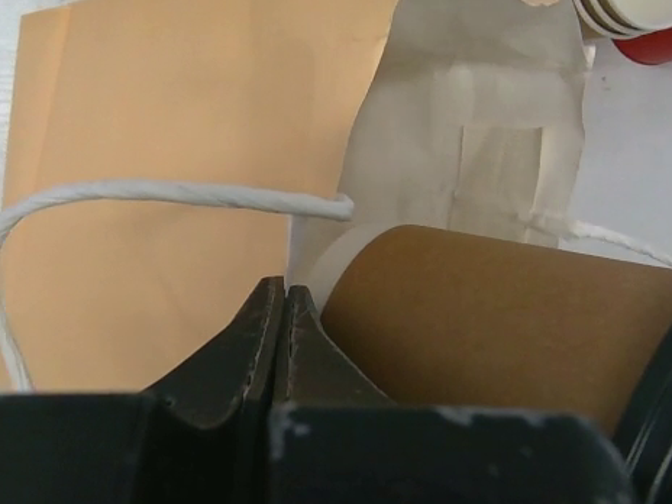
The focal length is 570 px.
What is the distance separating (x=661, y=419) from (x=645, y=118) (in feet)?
1.649

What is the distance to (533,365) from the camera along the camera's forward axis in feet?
0.371

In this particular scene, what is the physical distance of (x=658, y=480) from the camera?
0.094 meters

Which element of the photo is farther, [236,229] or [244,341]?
[236,229]

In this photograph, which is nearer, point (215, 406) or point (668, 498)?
point (215, 406)

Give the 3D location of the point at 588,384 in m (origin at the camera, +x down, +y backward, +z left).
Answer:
(0.023, -0.104, -0.045)

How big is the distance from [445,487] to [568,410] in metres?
0.084

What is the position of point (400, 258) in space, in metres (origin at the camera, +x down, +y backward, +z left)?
(0.002, -0.148, -0.016)

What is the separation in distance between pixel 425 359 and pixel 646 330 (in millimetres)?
44

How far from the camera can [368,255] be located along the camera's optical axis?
152 mm

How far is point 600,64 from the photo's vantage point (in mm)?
494

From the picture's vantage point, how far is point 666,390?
9.5cm

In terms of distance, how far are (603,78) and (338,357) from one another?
1.620 ft

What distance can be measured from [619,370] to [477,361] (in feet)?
0.090

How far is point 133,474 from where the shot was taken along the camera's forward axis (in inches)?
1.37

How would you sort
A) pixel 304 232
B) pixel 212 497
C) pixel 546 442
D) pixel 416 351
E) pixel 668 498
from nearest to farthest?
pixel 546 442, pixel 212 497, pixel 668 498, pixel 416 351, pixel 304 232

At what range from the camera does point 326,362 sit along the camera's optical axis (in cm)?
9.1

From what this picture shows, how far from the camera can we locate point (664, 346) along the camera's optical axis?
9.9 centimetres

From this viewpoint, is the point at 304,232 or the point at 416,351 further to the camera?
the point at 304,232

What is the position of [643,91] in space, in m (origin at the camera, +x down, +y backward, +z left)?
(-0.143, -0.513, -0.274)

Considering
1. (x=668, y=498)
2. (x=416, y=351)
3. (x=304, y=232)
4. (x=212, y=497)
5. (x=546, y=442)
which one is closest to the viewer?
(x=546, y=442)

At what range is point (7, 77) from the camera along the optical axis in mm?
347
